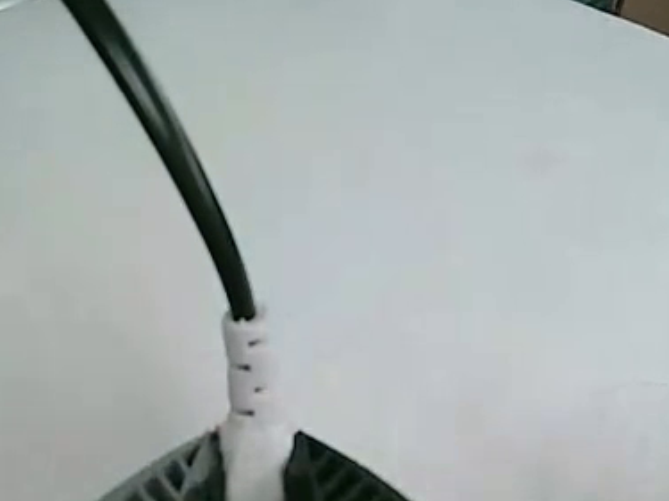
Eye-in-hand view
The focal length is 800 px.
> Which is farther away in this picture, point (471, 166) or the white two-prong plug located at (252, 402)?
point (471, 166)
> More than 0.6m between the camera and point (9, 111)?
no
